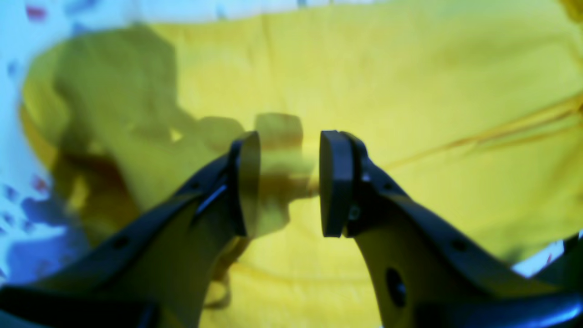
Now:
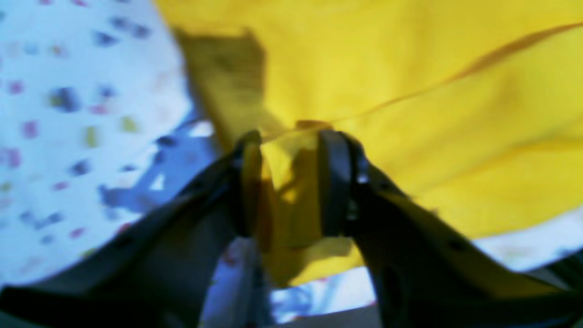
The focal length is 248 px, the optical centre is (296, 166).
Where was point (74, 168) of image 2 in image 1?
out of view
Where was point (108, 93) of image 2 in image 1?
out of view
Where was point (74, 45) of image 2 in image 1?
out of view
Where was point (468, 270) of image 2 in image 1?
on the gripper
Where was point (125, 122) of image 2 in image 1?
out of view
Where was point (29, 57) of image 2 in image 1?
out of view
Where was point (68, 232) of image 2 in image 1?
out of view
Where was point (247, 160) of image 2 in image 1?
on the gripper
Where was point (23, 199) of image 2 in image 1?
out of view
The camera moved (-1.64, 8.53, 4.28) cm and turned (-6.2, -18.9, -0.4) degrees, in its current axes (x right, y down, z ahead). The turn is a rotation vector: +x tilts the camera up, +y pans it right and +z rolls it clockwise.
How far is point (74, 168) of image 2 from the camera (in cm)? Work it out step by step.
Match in image 1: out of view, so can't triangulate
Estimated depth ~ 14.9 cm
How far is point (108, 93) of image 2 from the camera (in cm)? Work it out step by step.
Match in image 1: out of view, so can't triangulate
Estimated depth ~ 13.6 cm
